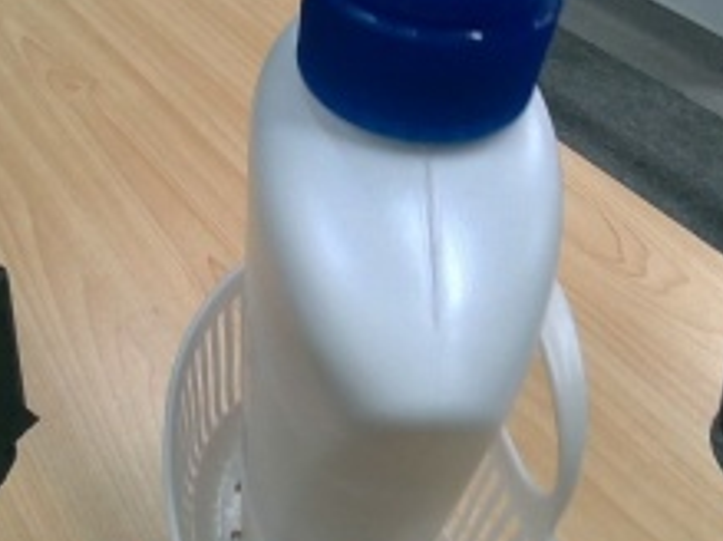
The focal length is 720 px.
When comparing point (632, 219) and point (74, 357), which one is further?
point (632, 219)

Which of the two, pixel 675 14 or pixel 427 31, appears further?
pixel 675 14

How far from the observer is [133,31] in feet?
1.475

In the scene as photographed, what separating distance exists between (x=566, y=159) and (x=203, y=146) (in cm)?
20.5

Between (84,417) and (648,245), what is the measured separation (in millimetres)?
287

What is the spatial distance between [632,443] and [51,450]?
239mm

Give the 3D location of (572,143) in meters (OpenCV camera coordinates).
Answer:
(0.389, -0.237, 1.359)

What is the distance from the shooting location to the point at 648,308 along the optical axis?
0.357 meters

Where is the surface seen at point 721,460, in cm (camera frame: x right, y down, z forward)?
(14.8, 7.8, 31.1)

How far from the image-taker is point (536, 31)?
0.094 metres

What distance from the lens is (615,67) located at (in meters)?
1.514

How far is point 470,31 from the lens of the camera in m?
0.090

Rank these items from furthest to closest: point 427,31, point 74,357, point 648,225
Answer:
point 648,225 > point 74,357 > point 427,31

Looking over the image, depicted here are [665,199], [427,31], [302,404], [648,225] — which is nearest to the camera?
[427,31]

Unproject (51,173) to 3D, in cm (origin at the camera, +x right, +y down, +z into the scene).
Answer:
(-16.5, -5.2, 36.9)

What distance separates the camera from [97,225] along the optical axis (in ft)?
1.151

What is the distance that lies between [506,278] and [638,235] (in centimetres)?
31.2

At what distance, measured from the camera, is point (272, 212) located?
0.344ft

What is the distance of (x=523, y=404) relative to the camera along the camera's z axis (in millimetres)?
321

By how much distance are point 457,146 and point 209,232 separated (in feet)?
0.881

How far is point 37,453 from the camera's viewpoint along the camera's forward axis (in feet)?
0.910

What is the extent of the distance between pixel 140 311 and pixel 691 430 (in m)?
0.247

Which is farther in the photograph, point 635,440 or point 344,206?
point 635,440
